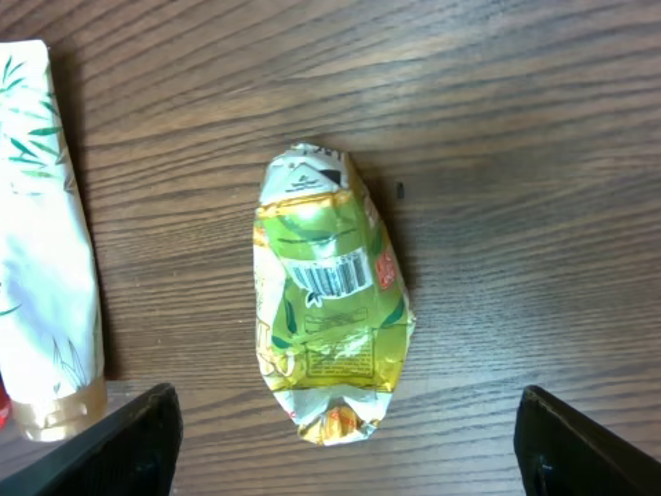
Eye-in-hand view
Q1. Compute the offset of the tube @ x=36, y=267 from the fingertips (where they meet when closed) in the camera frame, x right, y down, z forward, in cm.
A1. (-16.1, -2.3, 13.5)

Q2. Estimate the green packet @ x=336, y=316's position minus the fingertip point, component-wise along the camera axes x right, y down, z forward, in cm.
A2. (-0.3, -0.7, 8.0)

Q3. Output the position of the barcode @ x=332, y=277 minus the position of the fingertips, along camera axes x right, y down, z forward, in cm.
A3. (-0.5, -2.3, 7.3)

